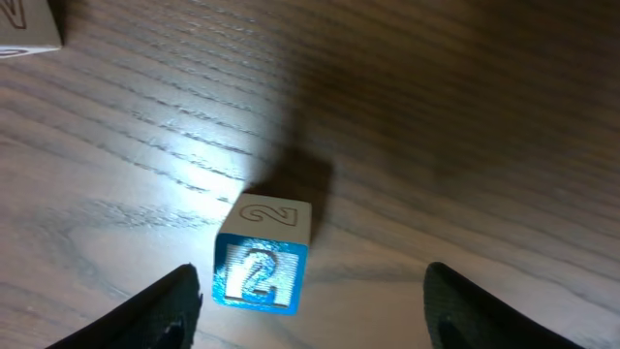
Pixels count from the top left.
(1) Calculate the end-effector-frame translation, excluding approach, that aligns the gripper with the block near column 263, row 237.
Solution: 14mm to the left, then 11mm up
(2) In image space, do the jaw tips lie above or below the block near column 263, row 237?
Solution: below
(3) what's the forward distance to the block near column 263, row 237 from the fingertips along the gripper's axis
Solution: roughly 11mm
